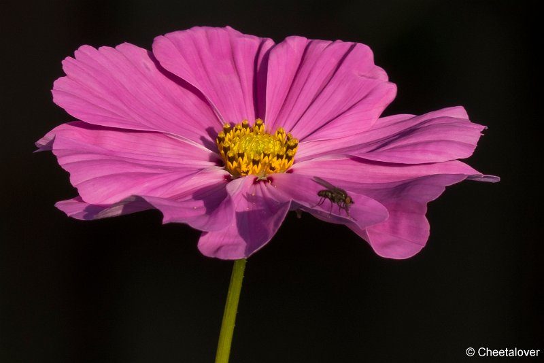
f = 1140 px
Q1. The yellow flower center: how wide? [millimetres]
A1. 13

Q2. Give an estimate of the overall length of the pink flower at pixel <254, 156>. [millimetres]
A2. 73

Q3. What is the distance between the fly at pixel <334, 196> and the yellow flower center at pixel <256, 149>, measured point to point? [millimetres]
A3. 27

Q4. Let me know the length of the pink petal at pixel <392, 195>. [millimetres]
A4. 29

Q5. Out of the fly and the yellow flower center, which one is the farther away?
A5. yellow flower center

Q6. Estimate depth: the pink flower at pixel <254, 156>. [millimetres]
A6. 182

